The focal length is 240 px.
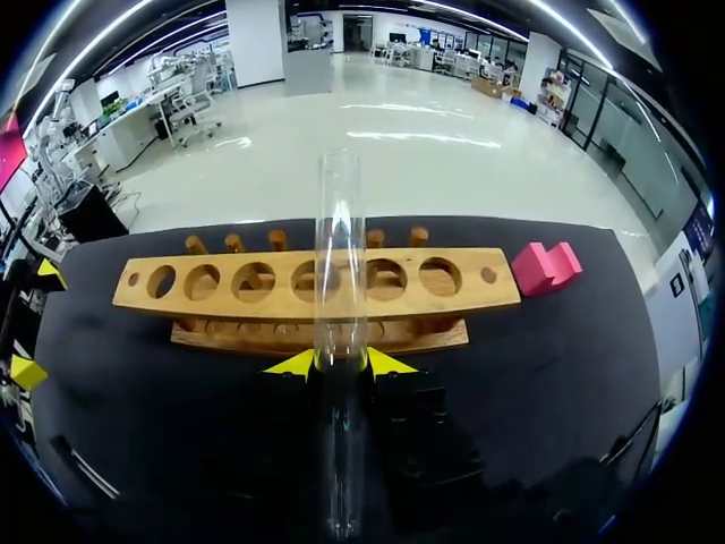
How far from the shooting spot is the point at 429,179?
1.655 metres

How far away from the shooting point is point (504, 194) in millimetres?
1633

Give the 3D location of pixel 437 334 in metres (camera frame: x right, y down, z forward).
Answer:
(0.067, 0.053, 0.163)

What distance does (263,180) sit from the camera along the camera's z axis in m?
1.579

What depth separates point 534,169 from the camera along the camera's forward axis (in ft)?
6.452

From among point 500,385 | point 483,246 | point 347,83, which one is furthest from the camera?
point 347,83

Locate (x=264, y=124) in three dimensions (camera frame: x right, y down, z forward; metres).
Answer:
(-0.915, -1.541, 2.201)

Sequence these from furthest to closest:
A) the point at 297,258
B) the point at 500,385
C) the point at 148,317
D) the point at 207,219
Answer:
1. the point at 207,219
2. the point at 148,317
3. the point at 500,385
4. the point at 297,258

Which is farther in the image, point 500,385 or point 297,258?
point 500,385

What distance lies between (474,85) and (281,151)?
16.884 feet

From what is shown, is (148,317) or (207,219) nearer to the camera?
(148,317)

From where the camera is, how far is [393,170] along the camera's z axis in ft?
5.538

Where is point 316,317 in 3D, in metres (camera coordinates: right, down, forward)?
(-0.013, 0.023, 0.098)

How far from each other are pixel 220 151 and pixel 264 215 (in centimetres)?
118.6

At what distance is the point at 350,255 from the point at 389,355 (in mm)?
97

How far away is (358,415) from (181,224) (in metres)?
1.700

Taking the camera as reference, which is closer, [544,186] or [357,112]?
[544,186]

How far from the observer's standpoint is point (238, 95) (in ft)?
10.148

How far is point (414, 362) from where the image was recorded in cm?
16.1

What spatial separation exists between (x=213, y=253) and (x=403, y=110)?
10.180 ft

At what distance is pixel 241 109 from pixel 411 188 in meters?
2.708

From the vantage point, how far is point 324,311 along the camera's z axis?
0.097 meters

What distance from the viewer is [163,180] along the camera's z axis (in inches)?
64.95
